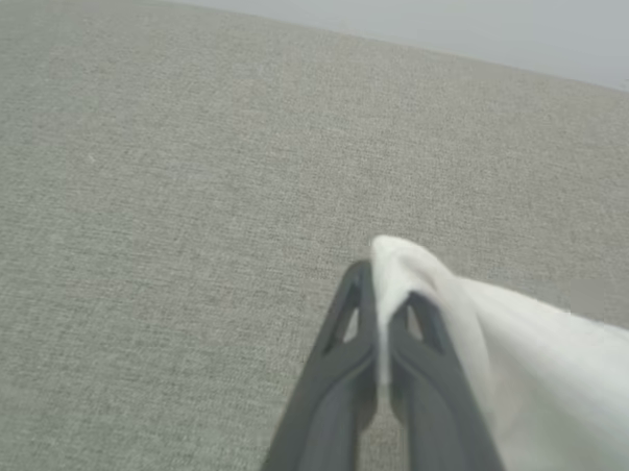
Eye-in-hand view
Question: Find the distance between the spot at 158,157 and the camera. Measure in cm. Round it. Format: JSON
Answer: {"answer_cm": 27}

Question: Give me the difference in range between the spot at 622,34 and the spot at 391,212, the first being farther. Measure in cm. Round it. Format: JSON
Answer: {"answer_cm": 31}

Question: Is the camera closer to the spot at 115,238 than to the spot at 107,352? Format: JSON
Answer: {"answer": false}

Question: In this picture, how far from the camera is the spot at 59,189 in cm? Round it. Format: JSON
Answer: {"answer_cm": 25}

